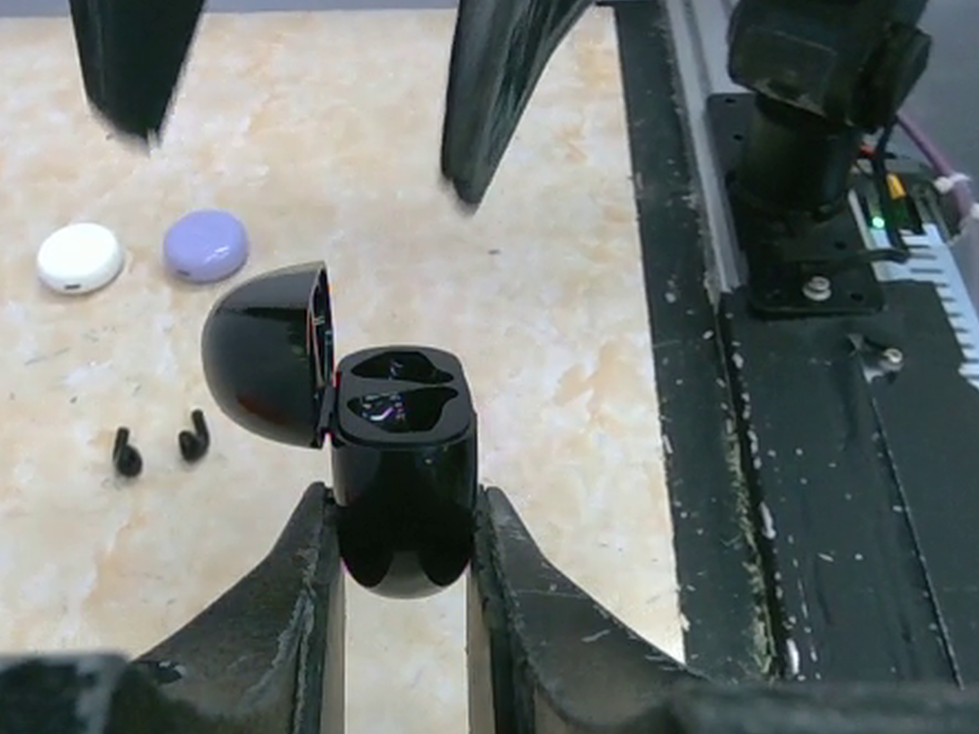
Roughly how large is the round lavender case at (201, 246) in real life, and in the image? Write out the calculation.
Actual size ≈ 4.8 cm
Edge pixels: (164, 246), (246, 246)
Size in pixels = 246 − 164 = 82 px
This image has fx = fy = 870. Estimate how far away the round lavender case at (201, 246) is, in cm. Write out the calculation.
Distance from the camera = focal length × actual size ÷ size in pixels = 870 × 4.8 ÷ 82 = 50.9 cm
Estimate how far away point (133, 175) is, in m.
0.575
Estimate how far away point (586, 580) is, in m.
0.377
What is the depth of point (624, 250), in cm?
50.3
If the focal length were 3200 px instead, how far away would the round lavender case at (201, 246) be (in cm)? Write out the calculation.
Distance from the camera = focal length × actual size ÷ size in pixels = 3200 × 4.8 ÷ 82 = 187.3 cm
